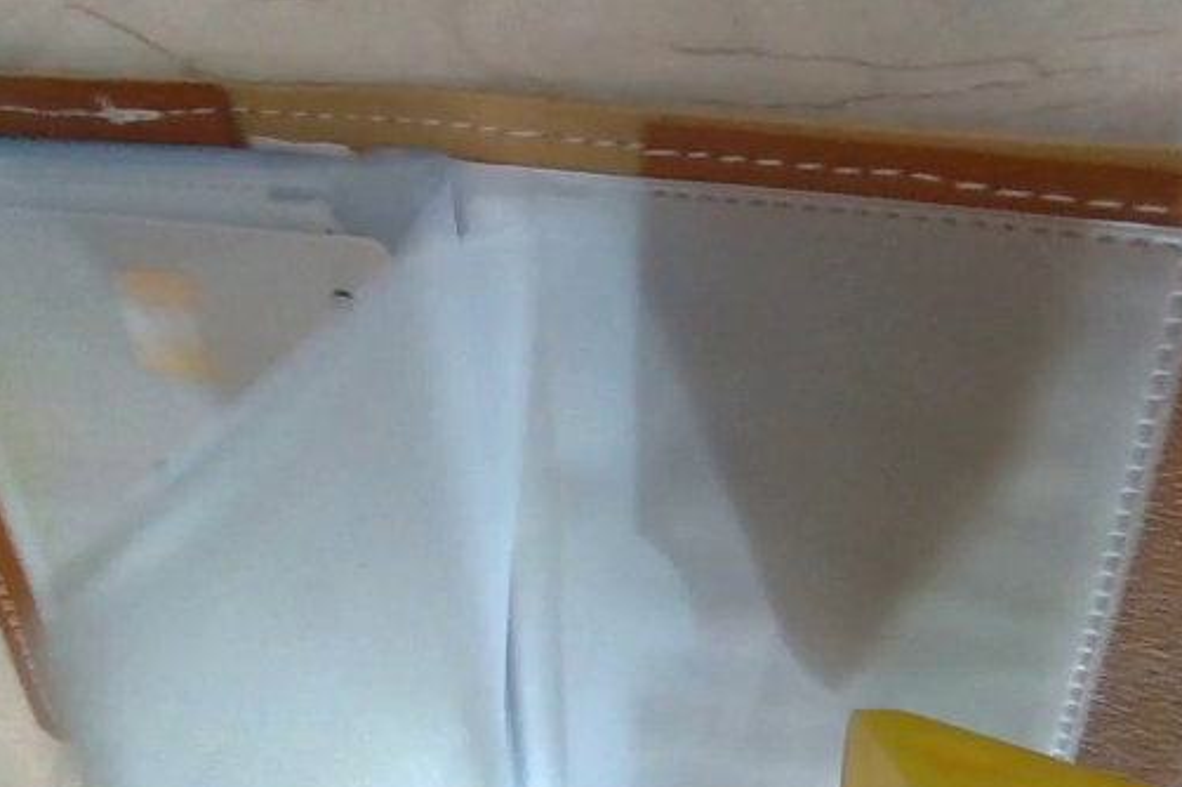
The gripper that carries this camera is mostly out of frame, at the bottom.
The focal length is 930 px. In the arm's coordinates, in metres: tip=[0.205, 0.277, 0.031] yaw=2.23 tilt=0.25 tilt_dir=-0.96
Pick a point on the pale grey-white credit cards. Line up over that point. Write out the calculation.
Pale grey-white credit cards: at (165, 338)
Where the gripper would land: (677, 642)
Error right in the picture ≈ -0.059 m
Error up in the picture ≈ 0.035 m
Picture right, in the arm's axes = (cos(yaw), sin(yaw)) = (cos(2.23), sin(2.23)) = (-0.612, 0.790)
Picture up, in the arm's axes = (-sin(yaw), cos(yaw)) = (-0.790, -0.612)
Move = error right × picture right + error up × picture up = -0.059 × (-0.612, 0.790) + 0.035 × (-0.790, -0.612) = (0.008, -0.068) m
Goal = tip + move = (0.205, 0.277) + (0.008, -0.068) = (0.213, 0.209) m
Distance to move = √(0.008² + (-0.068)²) = 0.068 m
Lined up already (within 0.02 m)? 0.068 ≥ 0.02, so no
